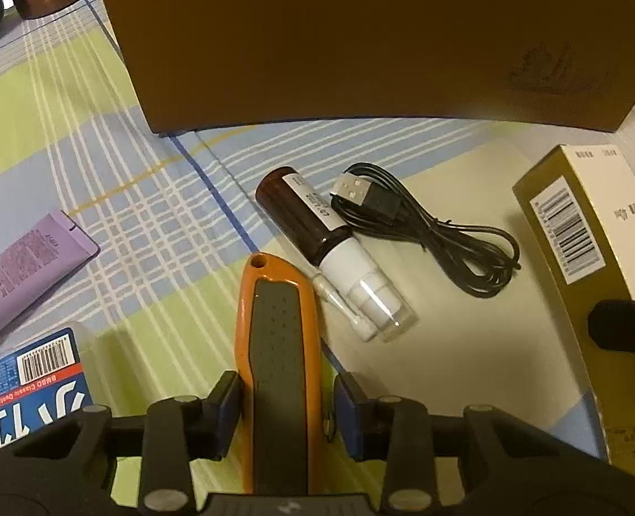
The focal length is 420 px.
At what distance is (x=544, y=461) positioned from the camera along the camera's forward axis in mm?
63

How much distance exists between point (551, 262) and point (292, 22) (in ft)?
0.52

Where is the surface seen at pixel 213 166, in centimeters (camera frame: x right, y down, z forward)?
(-5.4, -4.9, 21.1)

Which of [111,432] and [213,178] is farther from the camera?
[213,178]

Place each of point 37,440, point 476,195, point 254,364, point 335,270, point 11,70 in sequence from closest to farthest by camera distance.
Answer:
point 37,440 < point 254,364 < point 335,270 < point 476,195 < point 11,70

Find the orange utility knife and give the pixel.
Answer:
(278, 367)

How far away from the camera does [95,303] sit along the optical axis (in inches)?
6.73

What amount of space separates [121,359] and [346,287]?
10.0 centimetres

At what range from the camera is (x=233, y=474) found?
136mm

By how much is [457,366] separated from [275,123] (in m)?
0.16

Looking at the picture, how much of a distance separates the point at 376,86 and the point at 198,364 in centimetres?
16.9

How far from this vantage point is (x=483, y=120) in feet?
0.79

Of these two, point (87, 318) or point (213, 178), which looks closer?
point (87, 318)

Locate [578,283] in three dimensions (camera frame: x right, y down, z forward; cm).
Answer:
(10.6, 0.9, 14.6)

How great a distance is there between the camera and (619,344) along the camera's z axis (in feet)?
0.40

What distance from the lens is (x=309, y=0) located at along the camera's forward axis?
0.16 metres

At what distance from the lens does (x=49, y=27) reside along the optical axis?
0.31 meters

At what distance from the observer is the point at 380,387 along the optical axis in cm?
15.9
